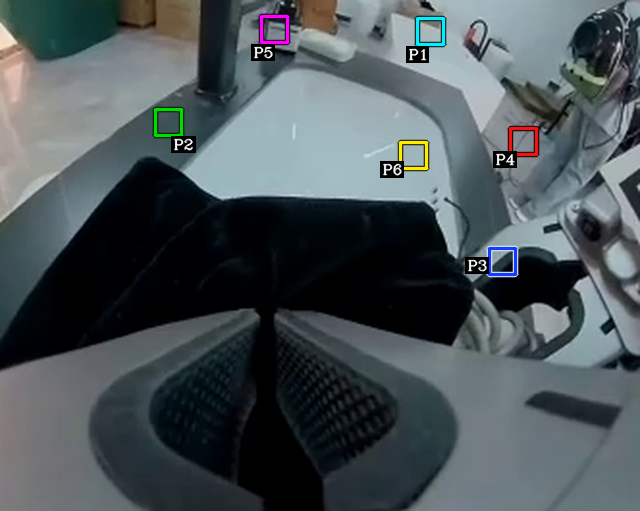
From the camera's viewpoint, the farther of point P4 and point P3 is point P4.
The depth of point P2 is 11.1 inches.
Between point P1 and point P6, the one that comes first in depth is point P6.
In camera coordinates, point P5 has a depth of 16.6 inches.
